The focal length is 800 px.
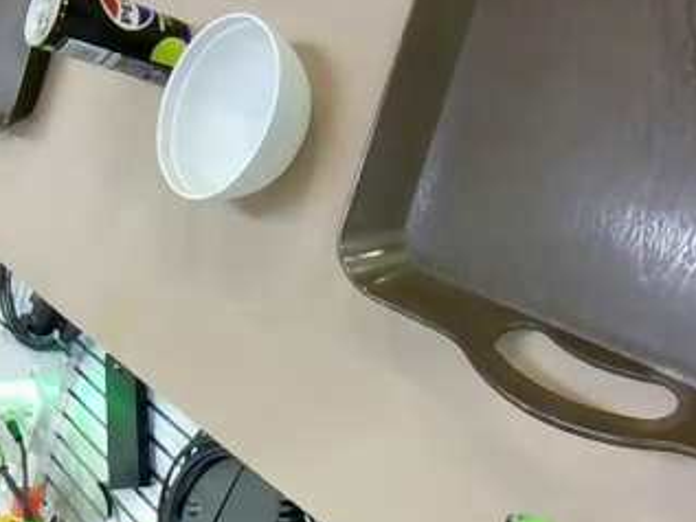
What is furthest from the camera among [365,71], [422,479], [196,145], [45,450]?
[45,450]

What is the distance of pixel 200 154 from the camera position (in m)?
0.506

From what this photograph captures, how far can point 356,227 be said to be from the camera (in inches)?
15.77

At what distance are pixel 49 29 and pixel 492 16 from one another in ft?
0.965

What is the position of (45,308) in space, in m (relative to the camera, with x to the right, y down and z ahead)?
(-0.374, 0.056, 0.935)

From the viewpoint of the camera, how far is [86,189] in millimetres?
658

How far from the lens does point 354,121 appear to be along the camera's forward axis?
0.448 meters

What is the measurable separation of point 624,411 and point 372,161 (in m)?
0.174

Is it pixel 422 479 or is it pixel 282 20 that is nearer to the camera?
pixel 422 479

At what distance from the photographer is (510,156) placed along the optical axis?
369 millimetres

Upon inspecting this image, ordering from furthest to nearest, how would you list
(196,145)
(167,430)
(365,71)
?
(167,430)
(196,145)
(365,71)

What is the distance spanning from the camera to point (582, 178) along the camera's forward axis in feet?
1.118

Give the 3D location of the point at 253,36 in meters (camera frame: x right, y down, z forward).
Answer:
(-0.056, -0.138, 0.473)

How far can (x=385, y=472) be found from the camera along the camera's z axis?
0.391 m

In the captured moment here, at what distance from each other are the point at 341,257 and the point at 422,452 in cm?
10.4

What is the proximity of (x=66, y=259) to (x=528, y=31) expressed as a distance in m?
0.456

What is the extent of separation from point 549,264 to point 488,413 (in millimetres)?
74

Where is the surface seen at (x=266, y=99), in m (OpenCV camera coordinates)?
(-0.051, -0.105, 0.506)

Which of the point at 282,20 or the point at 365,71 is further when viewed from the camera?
the point at 282,20

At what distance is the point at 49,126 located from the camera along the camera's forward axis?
73.4 centimetres

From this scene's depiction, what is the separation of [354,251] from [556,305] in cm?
10.9

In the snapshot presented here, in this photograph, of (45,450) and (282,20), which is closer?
(282,20)

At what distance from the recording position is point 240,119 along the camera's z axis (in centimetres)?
51.3
